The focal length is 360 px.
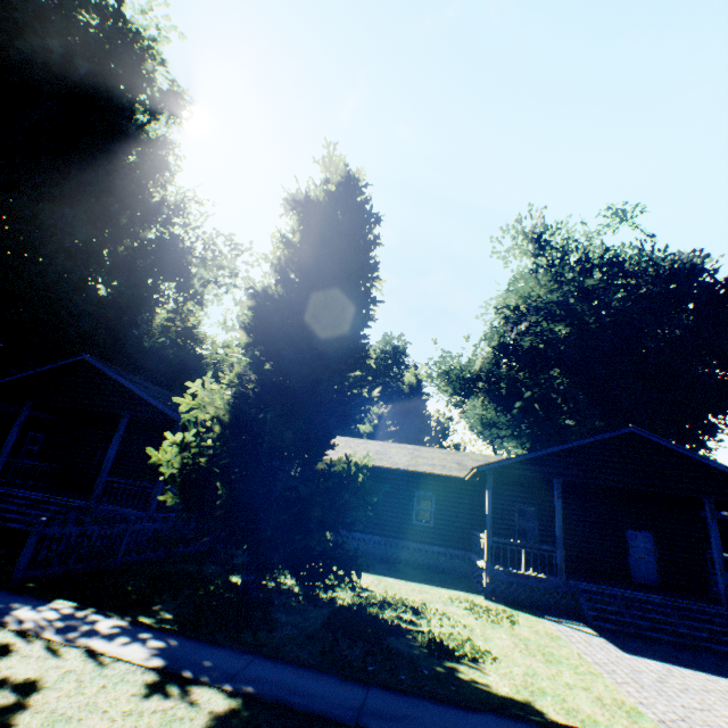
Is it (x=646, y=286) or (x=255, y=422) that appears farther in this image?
(x=646, y=286)

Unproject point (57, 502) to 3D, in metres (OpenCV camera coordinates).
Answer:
(-11.22, 5.06, 13.32)

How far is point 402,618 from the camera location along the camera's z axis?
29.8 feet

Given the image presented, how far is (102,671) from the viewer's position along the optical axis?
4570 millimetres

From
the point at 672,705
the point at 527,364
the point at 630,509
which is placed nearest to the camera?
the point at 672,705

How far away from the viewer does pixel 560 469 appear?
14125 mm

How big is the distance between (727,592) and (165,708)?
655 inches

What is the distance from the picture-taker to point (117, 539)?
9422mm

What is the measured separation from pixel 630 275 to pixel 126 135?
36.5 meters

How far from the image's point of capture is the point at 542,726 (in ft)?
16.1

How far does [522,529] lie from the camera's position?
2658 centimetres

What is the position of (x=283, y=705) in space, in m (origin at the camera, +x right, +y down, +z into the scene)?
(-0.98, 4.19, 4.46)

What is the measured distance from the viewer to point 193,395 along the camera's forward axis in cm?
4400

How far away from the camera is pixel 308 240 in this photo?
11320 mm

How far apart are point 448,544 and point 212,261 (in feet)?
91.1

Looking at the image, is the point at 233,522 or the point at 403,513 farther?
the point at 403,513

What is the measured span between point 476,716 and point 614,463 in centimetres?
1212

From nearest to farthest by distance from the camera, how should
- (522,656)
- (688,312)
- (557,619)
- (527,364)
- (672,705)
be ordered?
(672,705) → (522,656) → (557,619) → (527,364) → (688,312)

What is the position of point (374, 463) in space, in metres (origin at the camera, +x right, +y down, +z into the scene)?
(0.57, 5.23, 19.14)

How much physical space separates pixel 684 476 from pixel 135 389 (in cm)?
2106

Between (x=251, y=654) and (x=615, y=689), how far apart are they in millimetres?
6746

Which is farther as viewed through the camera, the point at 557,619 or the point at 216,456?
the point at 557,619

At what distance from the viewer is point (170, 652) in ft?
17.5
